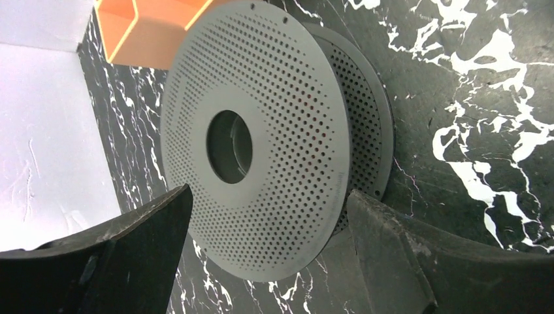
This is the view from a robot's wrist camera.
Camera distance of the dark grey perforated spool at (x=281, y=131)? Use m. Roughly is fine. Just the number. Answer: 0.17
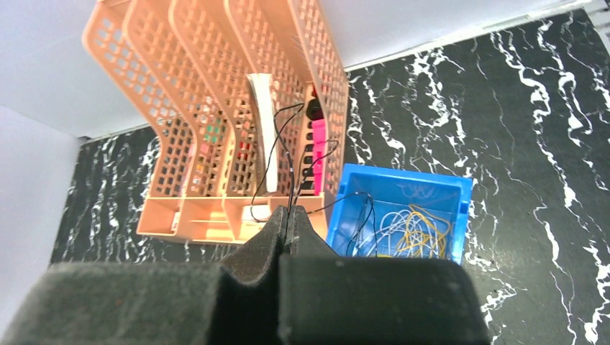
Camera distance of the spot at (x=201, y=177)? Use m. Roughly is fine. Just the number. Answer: 0.58
